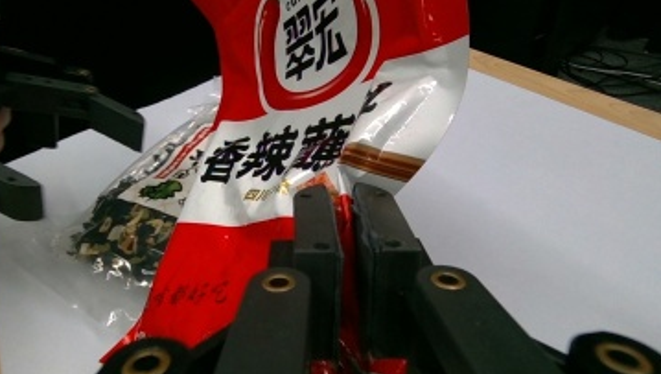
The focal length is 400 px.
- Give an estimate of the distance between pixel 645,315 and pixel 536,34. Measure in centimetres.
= 149.5
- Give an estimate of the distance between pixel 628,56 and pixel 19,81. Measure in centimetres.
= 215.9
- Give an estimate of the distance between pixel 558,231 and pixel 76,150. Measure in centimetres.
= 44.9
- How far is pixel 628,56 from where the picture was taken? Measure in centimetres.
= 175.9
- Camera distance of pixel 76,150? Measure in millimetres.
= 404
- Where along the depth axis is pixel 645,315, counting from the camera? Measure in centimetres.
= 24.6
